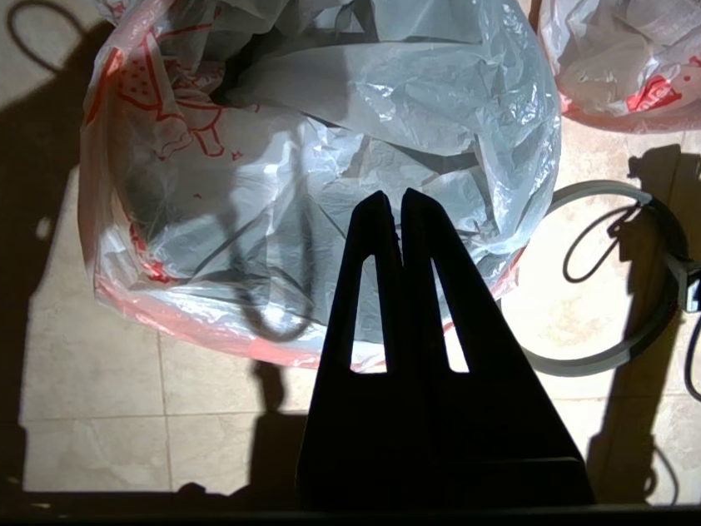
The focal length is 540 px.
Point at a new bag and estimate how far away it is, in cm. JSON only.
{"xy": [349, 144], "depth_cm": 36.3}
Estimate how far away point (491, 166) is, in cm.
31.8
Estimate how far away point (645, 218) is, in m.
0.650
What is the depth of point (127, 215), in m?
0.305
